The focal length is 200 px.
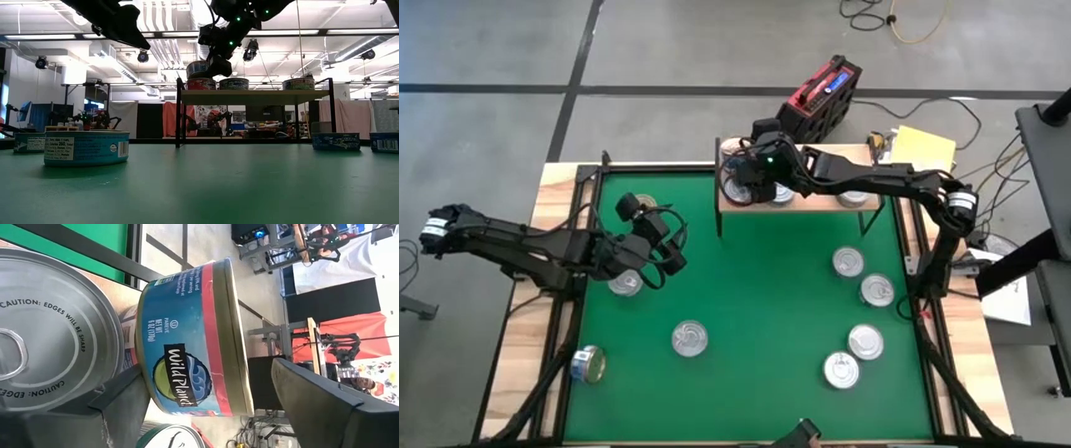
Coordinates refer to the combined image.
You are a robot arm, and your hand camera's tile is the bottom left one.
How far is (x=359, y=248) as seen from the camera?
3616 millimetres

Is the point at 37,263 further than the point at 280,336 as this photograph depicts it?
No

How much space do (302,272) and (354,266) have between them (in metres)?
0.913

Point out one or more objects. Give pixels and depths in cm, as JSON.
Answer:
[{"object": "blue-and-pink labelled can", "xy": [186, 336], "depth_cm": 8.4}]

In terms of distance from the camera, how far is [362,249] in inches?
141.43

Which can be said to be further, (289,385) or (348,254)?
(348,254)

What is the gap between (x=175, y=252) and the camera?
1.760m

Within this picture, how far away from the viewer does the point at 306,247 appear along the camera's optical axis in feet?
9.097

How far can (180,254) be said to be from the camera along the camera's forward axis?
1.804m

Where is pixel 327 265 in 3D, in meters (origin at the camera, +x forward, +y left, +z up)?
(3.953, -2.529, 1.361)

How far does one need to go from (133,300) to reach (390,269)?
4715mm

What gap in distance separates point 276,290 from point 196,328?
4.711 m

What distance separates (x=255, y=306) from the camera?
3.225 meters

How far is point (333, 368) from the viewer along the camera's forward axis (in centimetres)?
259.8

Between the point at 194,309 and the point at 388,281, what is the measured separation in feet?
15.430

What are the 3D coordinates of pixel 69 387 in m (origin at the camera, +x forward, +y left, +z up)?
(0.099, 0.063, -0.026)

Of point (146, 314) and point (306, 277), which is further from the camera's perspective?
point (306, 277)

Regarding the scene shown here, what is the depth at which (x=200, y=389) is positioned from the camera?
0.292 ft
